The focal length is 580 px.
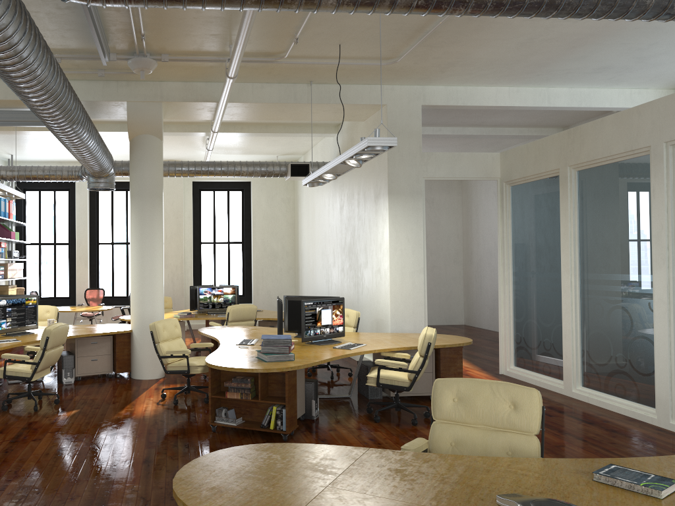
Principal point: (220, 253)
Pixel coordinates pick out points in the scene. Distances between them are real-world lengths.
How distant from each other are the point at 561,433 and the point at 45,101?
6.12 meters

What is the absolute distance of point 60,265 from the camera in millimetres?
21166

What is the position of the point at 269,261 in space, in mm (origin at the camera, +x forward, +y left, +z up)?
(15693, -1321, -221)

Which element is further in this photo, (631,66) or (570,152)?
(631,66)

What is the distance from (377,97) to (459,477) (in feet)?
23.6

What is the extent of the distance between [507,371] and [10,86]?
792 cm

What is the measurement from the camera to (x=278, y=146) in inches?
533

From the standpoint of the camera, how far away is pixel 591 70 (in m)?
8.29

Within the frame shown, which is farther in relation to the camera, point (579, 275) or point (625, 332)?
point (579, 275)

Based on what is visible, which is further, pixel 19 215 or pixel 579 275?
pixel 19 215

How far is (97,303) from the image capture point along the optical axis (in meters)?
14.6

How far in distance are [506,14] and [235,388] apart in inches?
156

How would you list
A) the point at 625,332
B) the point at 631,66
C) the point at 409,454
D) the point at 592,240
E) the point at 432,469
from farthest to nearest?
the point at 631,66 > the point at 592,240 > the point at 625,332 > the point at 409,454 > the point at 432,469

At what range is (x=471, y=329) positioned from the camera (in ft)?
49.2

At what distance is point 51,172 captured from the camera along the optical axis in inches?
468

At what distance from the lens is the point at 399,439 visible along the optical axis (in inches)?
225

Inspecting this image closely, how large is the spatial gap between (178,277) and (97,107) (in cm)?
701

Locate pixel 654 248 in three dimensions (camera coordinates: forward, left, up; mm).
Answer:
(6121, -4546, 52)

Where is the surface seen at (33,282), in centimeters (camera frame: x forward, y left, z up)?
(2072, 664, -106)

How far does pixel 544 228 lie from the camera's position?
808 centimetres

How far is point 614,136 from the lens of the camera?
21.9 ft

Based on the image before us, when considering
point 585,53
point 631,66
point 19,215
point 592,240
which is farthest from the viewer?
point 19,215

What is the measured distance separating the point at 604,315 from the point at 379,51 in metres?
4.21
